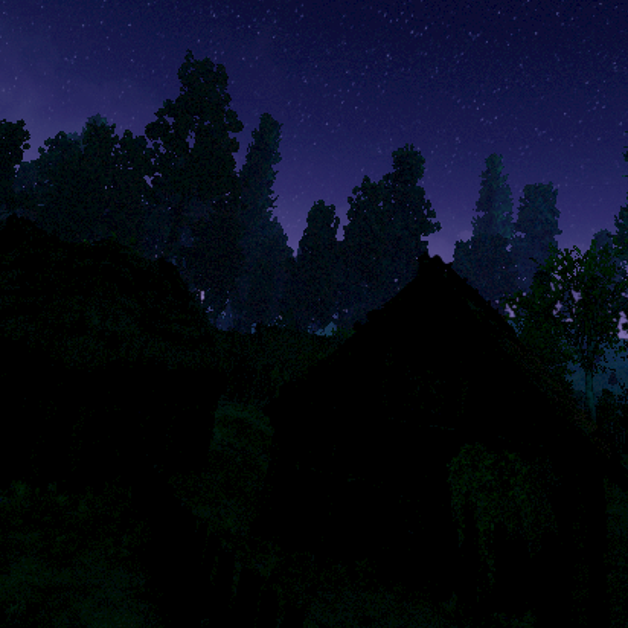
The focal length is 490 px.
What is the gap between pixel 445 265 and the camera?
46.0 feet

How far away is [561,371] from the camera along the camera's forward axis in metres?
58.6

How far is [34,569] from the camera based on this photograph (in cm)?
760

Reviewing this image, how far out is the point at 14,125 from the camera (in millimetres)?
75538
